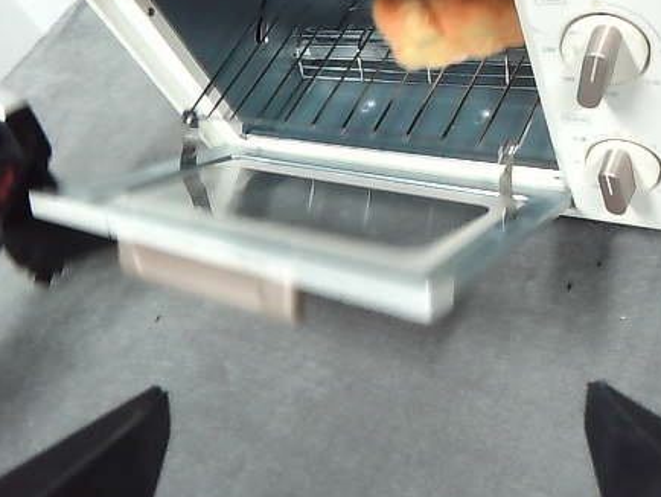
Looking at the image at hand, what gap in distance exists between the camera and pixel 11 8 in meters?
1.492

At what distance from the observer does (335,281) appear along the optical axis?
0.301 m

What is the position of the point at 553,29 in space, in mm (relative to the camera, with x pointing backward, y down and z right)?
(-285, -93, 94)

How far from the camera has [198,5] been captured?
48.2 centimetres

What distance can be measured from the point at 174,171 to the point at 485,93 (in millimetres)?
277

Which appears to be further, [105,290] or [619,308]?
[105,290]

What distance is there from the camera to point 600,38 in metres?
0.268

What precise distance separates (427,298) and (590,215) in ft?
0.505

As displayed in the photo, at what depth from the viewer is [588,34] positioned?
0.276 metres

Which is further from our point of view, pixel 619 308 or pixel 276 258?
pixel 619 308

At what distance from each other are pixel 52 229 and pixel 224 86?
163 millimetres

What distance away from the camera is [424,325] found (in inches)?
16.49

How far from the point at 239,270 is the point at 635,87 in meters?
0.202

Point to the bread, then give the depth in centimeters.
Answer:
[448,14], 34.0 centimeters

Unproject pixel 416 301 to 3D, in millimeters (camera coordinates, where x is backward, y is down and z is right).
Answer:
(-281, 22, 35)

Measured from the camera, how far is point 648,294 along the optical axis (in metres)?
0.369

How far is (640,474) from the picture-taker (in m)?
0.098

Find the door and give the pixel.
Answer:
(335, 246)

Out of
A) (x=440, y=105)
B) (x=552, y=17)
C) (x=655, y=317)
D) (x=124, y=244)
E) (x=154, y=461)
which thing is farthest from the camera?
(x=440, y=105)
